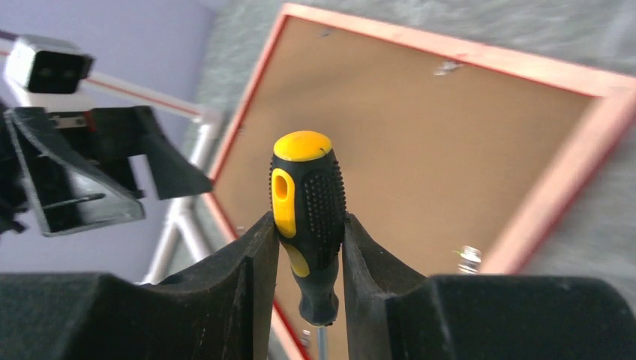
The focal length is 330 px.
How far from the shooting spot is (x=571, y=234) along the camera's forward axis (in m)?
0.201

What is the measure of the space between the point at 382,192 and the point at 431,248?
0.227 feet

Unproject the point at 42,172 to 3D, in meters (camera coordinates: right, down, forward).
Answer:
(-0.213, -0.004, 0.243)

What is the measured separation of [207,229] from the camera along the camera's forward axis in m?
0.559

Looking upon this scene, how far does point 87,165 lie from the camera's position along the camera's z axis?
247 mm

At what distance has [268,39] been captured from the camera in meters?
0.536

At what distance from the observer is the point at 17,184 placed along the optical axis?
0.298 meters

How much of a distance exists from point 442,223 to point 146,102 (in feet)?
1.538

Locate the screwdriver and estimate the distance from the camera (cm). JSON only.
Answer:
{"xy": [308, 202], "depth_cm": 11.9}

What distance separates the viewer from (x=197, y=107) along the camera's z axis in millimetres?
553

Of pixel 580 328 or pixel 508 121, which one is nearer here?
pixel 580 328

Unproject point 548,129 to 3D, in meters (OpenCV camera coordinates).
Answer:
(0.148, -0.032, 0.212)

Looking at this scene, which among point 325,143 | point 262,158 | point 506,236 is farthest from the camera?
point 262,158

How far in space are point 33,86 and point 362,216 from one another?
0.303 meters

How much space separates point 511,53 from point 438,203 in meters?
0.121

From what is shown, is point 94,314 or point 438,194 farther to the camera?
point 438,194

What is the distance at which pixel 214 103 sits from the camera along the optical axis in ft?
2.114

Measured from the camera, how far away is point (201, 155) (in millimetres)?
590
